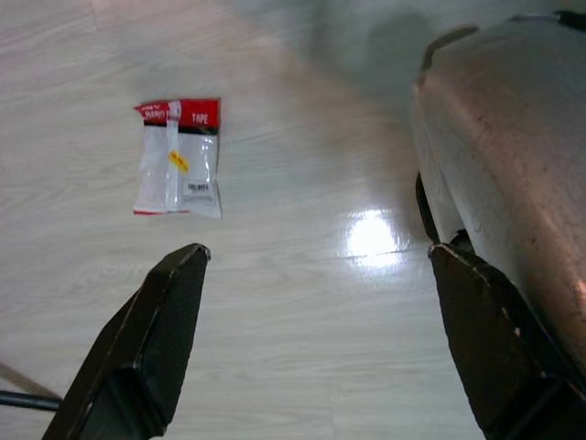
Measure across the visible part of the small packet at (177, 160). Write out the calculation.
True span ≈ 15.5 cm
Edges: (177, 100), (177, 212)
Apparent span = 212 - 100 = 112 px
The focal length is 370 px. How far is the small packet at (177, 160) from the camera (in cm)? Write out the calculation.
Depth = focal length · true span / apparent span = 370 · 15.5 / 112 = 51.2 cm
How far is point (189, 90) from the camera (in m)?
0.51
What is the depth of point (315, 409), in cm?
59.6
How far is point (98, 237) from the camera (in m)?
0.58
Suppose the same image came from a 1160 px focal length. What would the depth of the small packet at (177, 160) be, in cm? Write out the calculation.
Depth = focal length · true span / apparent span = 1160 · 15.5 / 112 = 160.5 cm
